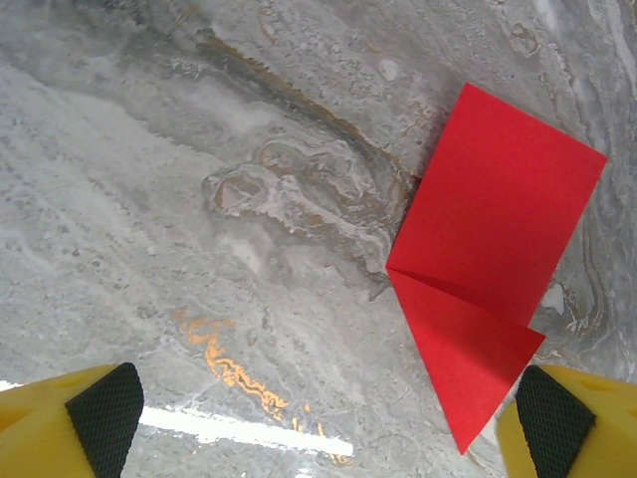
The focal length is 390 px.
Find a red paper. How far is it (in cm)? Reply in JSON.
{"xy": [508, 184], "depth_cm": 21.0}
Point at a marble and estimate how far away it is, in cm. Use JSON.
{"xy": [213, 161], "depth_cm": 16.8}
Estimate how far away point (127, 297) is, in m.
0.161
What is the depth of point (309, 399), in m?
0.194
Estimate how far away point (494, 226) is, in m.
0.215
